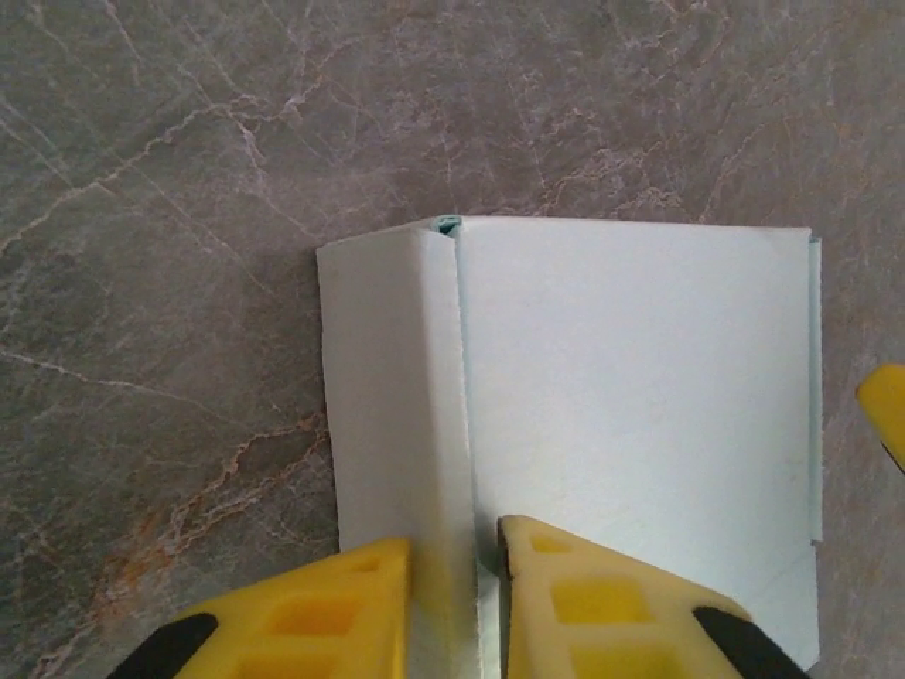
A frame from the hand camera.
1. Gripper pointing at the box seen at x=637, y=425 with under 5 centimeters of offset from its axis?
yes
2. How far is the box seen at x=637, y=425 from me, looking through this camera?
11.9 centimeters
